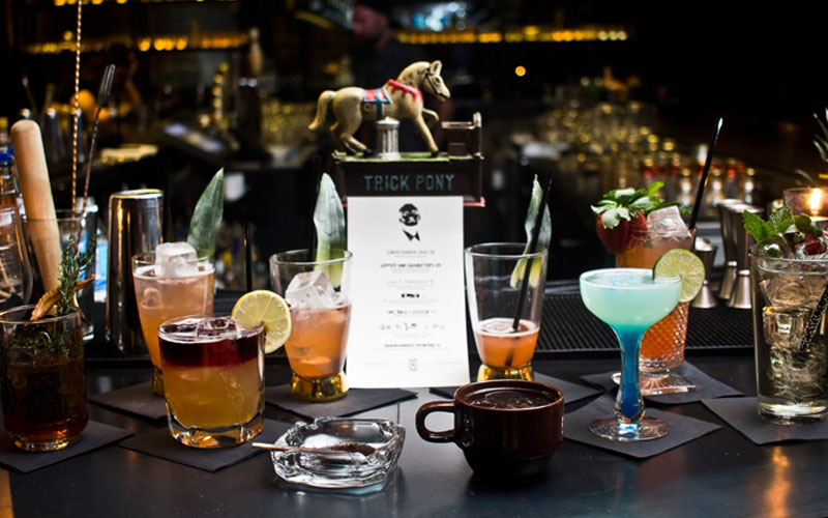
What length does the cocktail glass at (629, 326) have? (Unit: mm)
149 millimetres
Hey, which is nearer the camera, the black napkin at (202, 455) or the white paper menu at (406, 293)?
the black napkin
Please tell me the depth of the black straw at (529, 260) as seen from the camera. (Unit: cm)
138.4 centimetres
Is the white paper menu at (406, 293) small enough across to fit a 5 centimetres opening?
no
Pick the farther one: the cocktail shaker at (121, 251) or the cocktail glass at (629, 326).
the cocktail shaker
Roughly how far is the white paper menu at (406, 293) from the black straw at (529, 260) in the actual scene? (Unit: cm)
16.3 centimetres
